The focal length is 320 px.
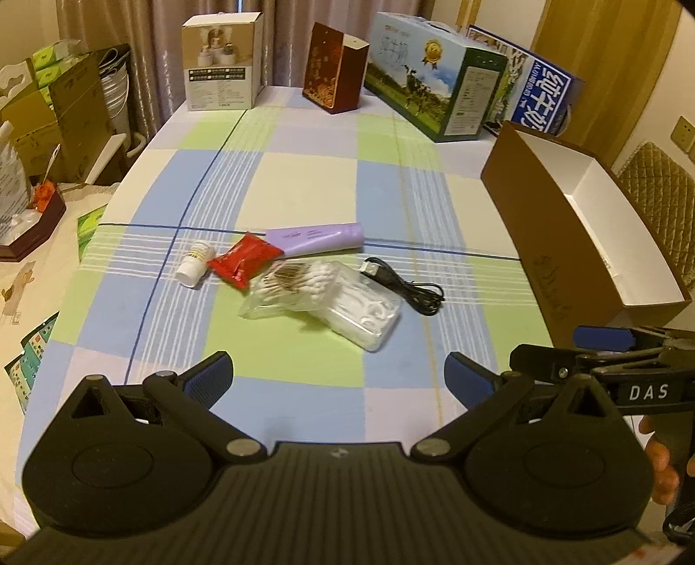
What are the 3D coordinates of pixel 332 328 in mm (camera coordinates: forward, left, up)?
(303, 7, -45)

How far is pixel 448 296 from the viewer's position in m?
0.354

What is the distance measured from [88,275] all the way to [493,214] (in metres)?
0.561

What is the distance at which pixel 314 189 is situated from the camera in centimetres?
42.7

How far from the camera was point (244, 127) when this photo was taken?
1.650 ft

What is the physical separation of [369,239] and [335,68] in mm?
348

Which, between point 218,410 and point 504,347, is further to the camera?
point 504,347

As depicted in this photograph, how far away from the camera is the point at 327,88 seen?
21.03 inches

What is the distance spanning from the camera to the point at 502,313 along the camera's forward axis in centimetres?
34.9

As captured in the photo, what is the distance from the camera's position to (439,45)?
43.8cm

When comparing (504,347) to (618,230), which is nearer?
(504,347)

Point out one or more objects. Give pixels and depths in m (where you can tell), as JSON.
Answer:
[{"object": "blue carton", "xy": [541, 94], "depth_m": 0.481}, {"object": "purple tube", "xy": [319, 237], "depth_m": 0.356}, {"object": "black USB cable", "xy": [404, 285]}, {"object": "dark red box", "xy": [337, 70], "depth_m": 0.491}, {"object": "red packet", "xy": [243, 261], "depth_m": 0.314}, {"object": "small white bottle", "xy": [194, 264], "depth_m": 0.304}]

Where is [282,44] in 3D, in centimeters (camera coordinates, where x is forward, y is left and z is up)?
(113.2, 25.2, 102.8)

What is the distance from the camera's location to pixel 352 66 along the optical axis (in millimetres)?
497

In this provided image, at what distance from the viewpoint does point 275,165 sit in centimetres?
44.8

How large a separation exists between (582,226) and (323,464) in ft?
1.199

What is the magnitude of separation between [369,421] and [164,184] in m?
0.398
